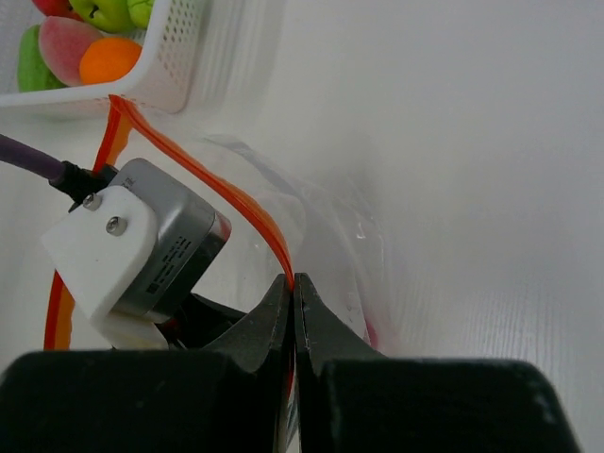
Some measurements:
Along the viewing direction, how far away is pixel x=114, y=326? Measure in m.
I'd say 0.110 metres.

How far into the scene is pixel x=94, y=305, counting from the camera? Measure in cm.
About 10.2 centimetres.

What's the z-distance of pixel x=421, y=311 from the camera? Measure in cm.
29.8 centimetres, roughly.

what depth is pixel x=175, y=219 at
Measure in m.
0.108 metres or so.

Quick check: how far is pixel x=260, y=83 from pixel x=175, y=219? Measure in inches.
12.8 inches

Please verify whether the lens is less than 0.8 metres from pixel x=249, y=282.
yes

